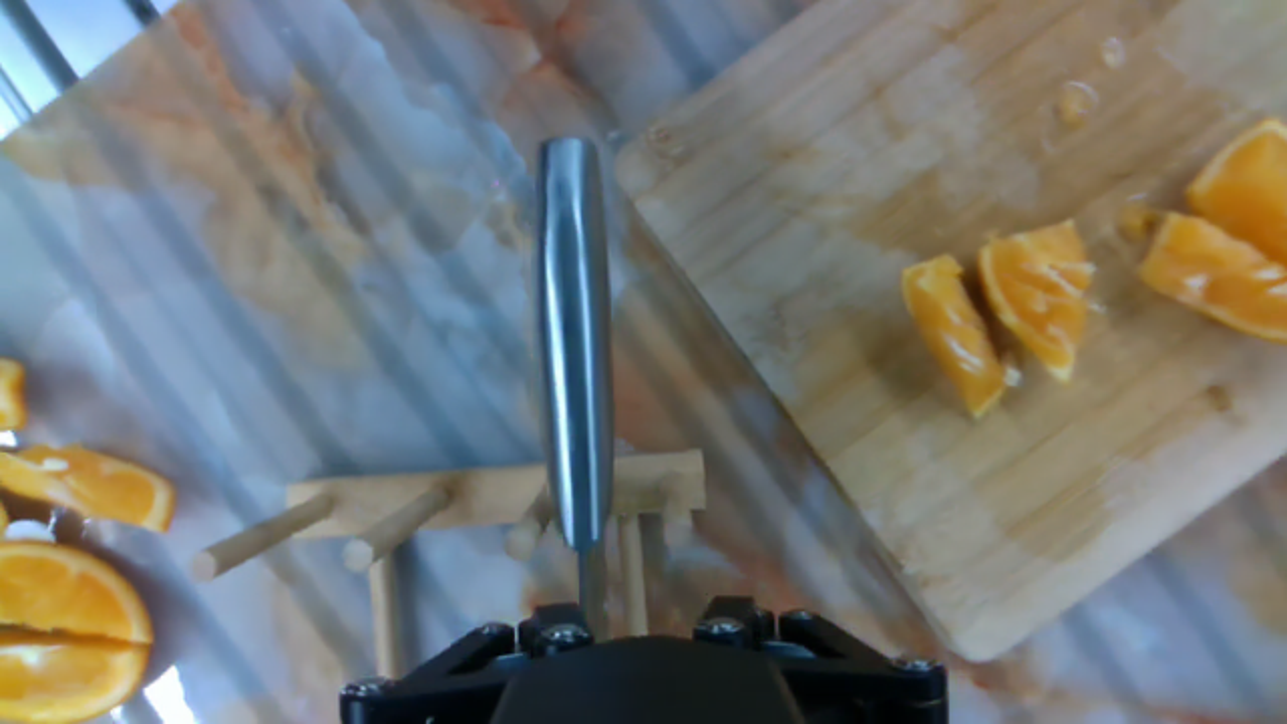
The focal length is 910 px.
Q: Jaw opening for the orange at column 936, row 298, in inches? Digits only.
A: 0.8
